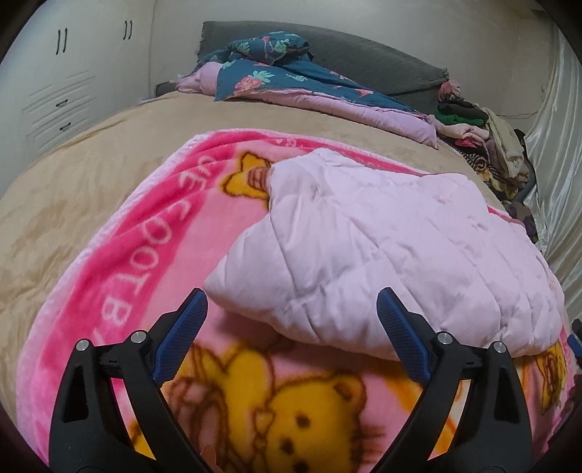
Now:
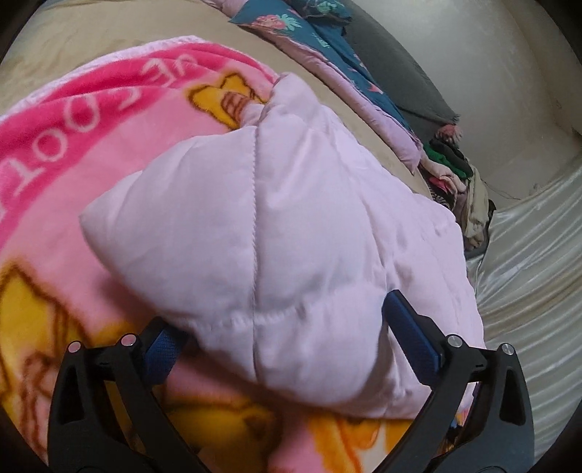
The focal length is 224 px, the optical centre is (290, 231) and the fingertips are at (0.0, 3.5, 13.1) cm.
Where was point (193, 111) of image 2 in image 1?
[232, 199]
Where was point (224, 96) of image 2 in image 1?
[248, 176]
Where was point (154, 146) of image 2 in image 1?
[218, 235]
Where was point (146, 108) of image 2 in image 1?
[199, 211]
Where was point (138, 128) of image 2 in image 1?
[201, 227]
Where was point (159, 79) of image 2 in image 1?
[195, 186]
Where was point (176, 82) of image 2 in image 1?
[208, 182]
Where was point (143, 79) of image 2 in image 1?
[184, 190]
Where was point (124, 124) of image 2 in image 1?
[191, 228]
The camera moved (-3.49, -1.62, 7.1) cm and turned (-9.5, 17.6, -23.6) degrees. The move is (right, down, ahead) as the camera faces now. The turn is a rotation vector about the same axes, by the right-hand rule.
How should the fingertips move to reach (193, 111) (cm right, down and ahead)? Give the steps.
Same point in image 1: (232, 199)
Lens distortion: too large to triangulate
Depth by eye ≈ 20.0 cm
Right of the camera ≈ -10.5 cm
Down from the camera ≈ -12.9 cm
From the fingertips = (right, down, depth) - fingertips = (-10.5, -12.9, 20.0) - (0.0, 3.5, 13.1) = (-10.5, -16.4, 6.9) cm
Between the fingers? no
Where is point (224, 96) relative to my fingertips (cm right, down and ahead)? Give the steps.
Same point in image 1: (248, 176)
Lens distortion: too large to triangulate
Depth by eye ≈ 24.8 cm
Right of the camera ≈ -8.7 cm
Down from the camera ≈ -17.7 cm
From the fingertips = (right, down, depth) - fingertips = (-8.7, -17.7, 24.8) - (0.0, 3.5, 13.1) = (-8.7, -21.2, 11.7) cm
Between the fingers? no
